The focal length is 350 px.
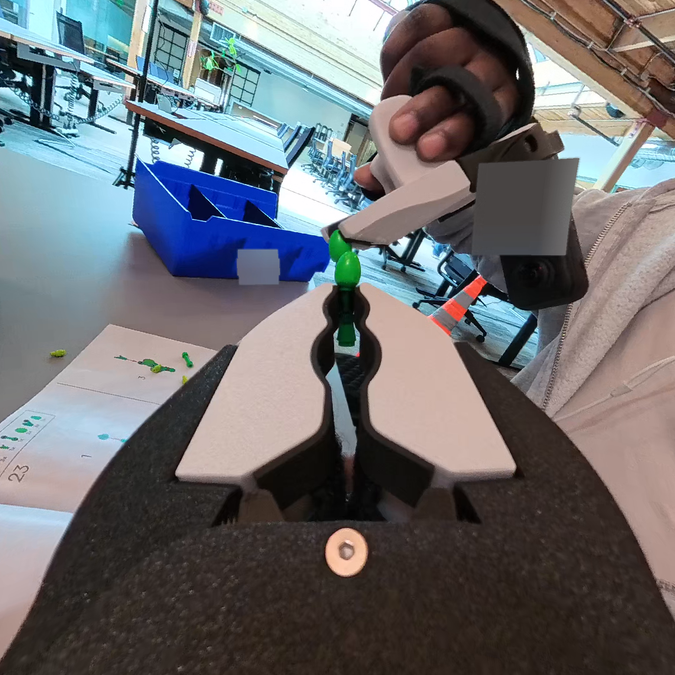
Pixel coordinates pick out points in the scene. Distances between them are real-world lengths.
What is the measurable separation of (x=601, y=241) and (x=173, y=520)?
0.368 m

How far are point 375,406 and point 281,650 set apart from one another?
0.140ft

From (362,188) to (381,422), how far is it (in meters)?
0.146

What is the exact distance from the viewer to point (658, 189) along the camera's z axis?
0.285 metres

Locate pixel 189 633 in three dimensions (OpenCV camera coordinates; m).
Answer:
(-0.018, 0.036, 0.046)

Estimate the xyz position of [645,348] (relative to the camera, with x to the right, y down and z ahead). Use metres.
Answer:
(0.239, 0.007, 0.263)

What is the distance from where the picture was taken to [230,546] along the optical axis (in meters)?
0.054

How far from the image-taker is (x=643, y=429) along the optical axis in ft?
0.791

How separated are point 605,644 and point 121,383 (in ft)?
1.101

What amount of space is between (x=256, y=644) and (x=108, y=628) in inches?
0.74

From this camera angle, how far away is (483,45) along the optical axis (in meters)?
0.160

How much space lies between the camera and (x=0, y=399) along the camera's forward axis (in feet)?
0.830

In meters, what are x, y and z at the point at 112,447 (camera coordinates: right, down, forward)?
(-0.151, 0.072, 0.248)

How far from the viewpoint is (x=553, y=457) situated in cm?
6.7

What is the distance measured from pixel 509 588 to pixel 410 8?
0.760ft

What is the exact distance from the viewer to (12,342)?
0.295 m

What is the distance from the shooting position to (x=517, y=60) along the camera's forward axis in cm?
15.9

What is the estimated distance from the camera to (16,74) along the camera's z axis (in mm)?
3141
